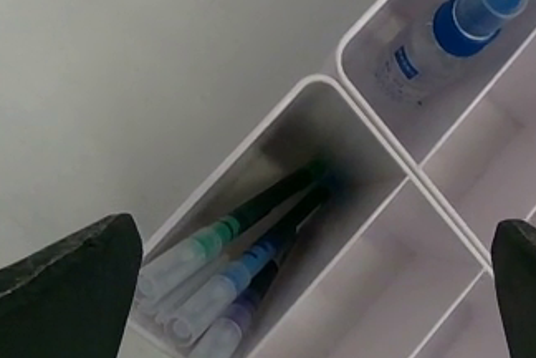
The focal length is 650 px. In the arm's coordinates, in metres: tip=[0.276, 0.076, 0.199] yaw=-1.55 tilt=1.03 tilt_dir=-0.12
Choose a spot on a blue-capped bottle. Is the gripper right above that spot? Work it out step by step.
Blue-capped bottle: pixel (435, 48)
Where the gripper would land: (262, 235)
Gap right in the image ≈ 0.064 m
Gap up in the image ≈ 0.073 m
Image right, in the arm's axes = (cos(yaw), sin(yaw)) = (cos(-1.55), sin(-1.55)) = (0.021, -1.000)
Image up, in the arm's axes = (-sin(yaw), cos(yaw)) = (1.000, 0.021)
Move = gap right × image right + gap up × image up = 0.064 × (0.021, -1.000) + 0.073 × (1.000, 0.021) = (0.074, -0.062) m
Goal = tip + move = (0.276, 0.076) + (0.074, -0.062) = (0.350, 0.014) m
Distance to move = √(0.074² + (-0.062)²) = 0.097 m
Lined up (within 0.02 m)? 0.097 ≥ 0.02, so no
